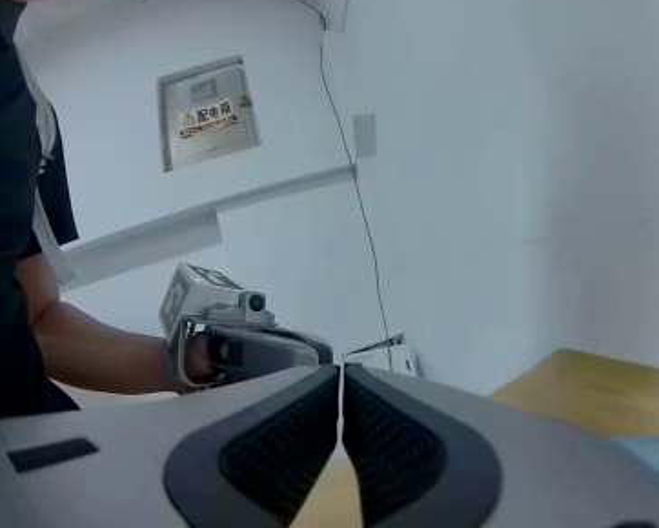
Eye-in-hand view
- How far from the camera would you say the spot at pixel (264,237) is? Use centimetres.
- 114.5 centimetres
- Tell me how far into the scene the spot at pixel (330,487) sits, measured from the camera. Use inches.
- 15.3 inches
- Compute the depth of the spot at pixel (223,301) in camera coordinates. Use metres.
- 0.271 metres
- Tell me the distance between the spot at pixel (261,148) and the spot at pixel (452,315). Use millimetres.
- 1008 millimetres
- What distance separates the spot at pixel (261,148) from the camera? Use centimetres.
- 111.3 centimetres
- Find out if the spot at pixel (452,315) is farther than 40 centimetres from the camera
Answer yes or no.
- Yes
